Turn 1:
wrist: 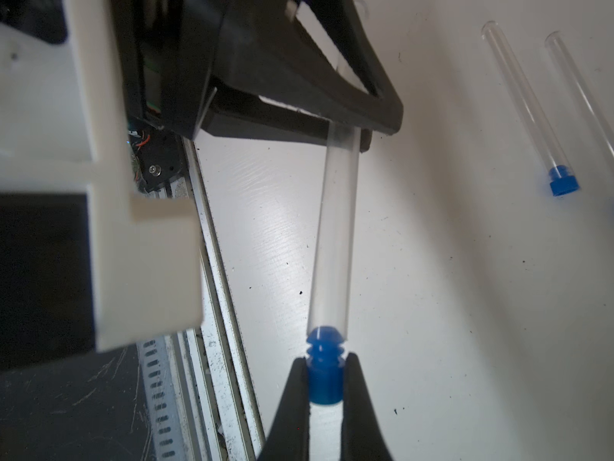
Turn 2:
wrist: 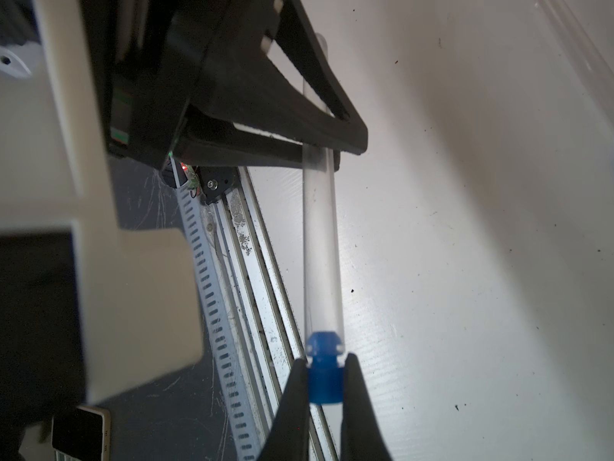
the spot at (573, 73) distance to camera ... 192 millimeters.
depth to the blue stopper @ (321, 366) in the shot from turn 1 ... 88 millimeters.
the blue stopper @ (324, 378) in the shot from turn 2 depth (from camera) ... 87 millimeters.
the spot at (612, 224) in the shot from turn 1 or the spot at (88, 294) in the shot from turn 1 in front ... The spot at (88, 294) in the shot from turn 1.
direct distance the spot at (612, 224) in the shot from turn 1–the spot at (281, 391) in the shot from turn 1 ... 310 millimeters.
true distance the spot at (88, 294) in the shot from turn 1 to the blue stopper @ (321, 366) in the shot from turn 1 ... 67 millimeters.
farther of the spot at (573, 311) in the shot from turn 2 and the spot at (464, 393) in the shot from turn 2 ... The spot at (464, 393) in the shot from turn 2.
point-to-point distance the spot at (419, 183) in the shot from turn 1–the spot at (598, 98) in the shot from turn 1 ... 153 millimeters.
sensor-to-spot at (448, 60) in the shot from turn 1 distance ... 240 millimeters.
